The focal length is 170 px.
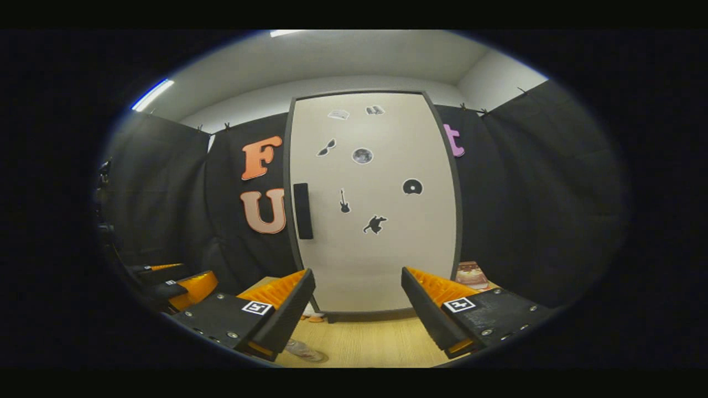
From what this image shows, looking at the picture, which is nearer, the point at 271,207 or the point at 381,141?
the point at 381,141

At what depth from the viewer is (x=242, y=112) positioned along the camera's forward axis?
34.22 inches

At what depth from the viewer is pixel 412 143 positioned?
318mm

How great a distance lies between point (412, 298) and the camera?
0.368 ft

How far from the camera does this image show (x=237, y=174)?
91.4 cm

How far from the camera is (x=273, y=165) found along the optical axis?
954mm

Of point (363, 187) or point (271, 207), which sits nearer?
point (363, 187)

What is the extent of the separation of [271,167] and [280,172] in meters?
0.078

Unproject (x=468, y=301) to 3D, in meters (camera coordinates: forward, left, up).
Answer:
(0.063, -0.067, -0.059)

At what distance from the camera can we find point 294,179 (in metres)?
0.341

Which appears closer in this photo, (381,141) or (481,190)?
(381,141)

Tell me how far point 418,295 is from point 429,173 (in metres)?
0.296

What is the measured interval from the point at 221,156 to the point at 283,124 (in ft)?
1.808

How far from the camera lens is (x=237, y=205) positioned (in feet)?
3.089

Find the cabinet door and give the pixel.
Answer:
(381, 210)

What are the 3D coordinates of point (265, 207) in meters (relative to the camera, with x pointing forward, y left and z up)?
(0.967, 0.570, 0.039)

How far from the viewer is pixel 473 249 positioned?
0.910m

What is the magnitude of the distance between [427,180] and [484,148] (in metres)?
1.037
